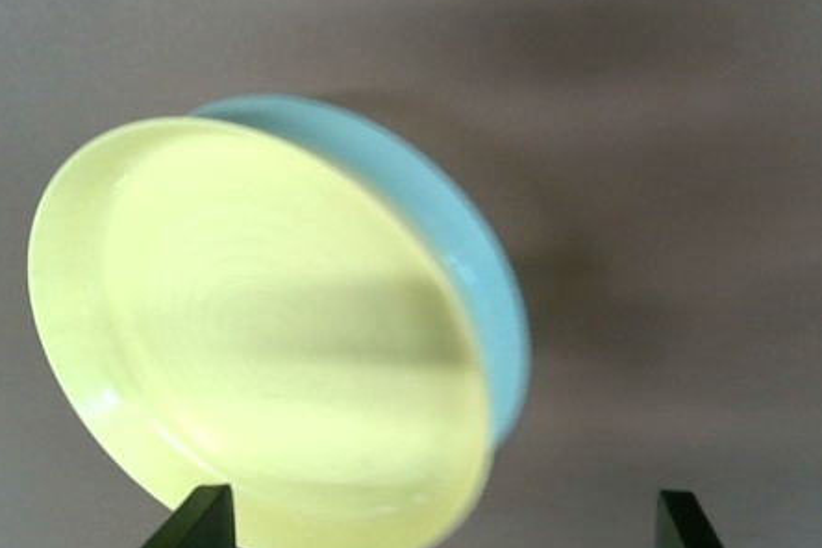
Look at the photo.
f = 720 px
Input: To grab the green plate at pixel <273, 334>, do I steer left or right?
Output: left
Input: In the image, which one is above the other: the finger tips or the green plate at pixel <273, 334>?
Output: the green plate at pixel <273, 334>
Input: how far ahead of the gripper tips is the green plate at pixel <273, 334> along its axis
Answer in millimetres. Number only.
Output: 103
